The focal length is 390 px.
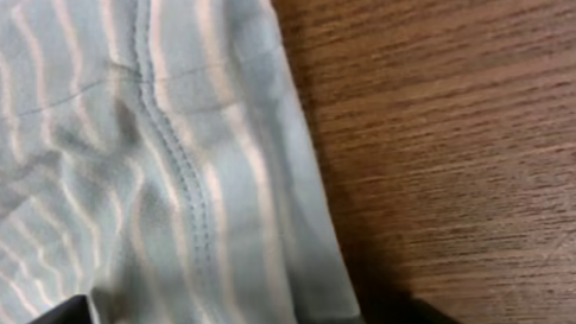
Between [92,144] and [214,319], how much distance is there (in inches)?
1.98

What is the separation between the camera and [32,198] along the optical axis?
3.60 inches

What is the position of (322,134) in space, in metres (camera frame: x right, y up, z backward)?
(0.008, 0.006, -0.088)

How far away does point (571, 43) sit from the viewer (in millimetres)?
78

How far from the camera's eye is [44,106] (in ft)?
0.269

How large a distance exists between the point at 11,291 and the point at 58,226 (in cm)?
3.7

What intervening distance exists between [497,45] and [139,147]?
7.6cm

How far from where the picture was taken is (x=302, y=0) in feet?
0.262

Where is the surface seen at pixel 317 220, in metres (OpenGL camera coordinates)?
(0.007, -0.013, -0.088)

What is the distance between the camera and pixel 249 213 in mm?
84

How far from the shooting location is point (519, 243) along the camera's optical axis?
0.091m

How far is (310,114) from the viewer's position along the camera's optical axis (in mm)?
87

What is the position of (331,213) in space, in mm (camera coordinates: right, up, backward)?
(10, -12, -94)

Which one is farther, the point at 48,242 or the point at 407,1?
the point at 48,242

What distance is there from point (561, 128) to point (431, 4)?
3.7cm

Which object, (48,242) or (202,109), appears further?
(48,242)

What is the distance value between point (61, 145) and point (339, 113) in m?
0.063

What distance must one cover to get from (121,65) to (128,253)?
4.5cm

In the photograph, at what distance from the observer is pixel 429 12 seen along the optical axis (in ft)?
0.258

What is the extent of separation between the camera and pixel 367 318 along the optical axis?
0.102 m
